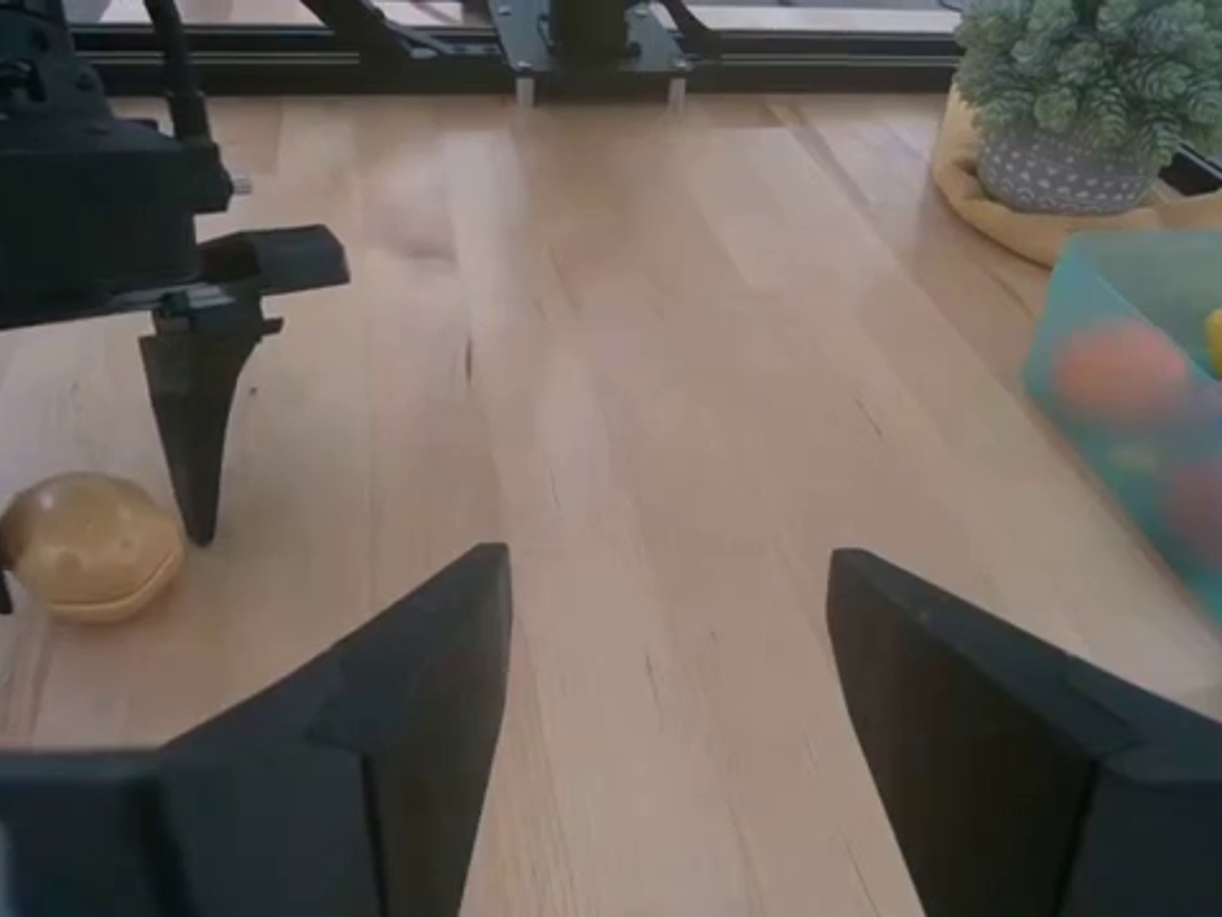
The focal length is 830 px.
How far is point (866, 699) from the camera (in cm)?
9.4
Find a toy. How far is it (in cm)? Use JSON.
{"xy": [90, 541], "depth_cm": 23.9}
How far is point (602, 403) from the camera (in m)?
0.352
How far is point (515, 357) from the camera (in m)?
0.370
